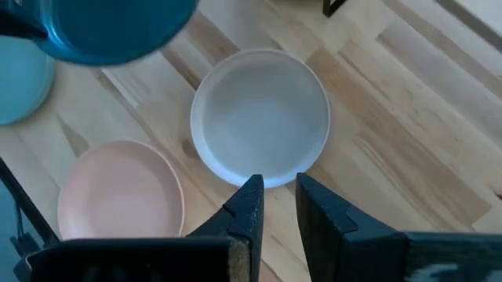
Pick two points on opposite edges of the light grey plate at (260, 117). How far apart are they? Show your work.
True size ≈ 19.6 cm
Edges: (190, 118), (330, 118)
Size in pixels = 330 - 190 = 140 px
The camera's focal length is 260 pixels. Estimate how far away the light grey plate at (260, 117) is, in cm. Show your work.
Depth = focal length * true size / size in pixels = 260 * 19.6 / 140 = 36.4 cm
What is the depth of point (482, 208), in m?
0.305
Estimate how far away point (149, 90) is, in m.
0.388
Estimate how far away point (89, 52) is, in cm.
27.0
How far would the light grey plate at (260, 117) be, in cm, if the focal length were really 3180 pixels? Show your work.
Depth = focal length * true size / size in pixels = 3180 * 19.6 / 140 = 445.2 cm
